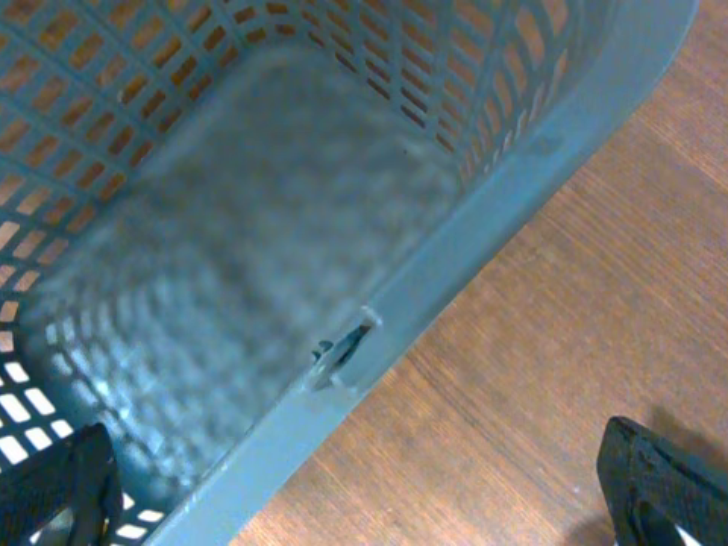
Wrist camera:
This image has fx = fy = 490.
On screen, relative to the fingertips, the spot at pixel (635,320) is higher.
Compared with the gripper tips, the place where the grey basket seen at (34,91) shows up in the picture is higher.
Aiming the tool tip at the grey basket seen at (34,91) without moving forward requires 0.193m left and 0.042m up.
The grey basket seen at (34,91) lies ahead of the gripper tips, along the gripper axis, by 0.234m.
